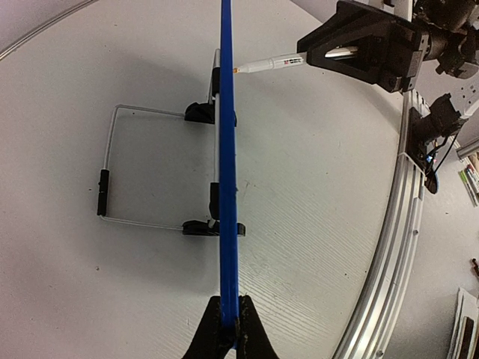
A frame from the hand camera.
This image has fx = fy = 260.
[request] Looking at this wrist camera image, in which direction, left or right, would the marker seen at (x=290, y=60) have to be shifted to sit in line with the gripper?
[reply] left
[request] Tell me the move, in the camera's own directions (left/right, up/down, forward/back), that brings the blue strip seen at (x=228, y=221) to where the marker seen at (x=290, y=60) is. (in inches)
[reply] 1.8 inches to the right, 4.2 inches up, 3.9 inches forward
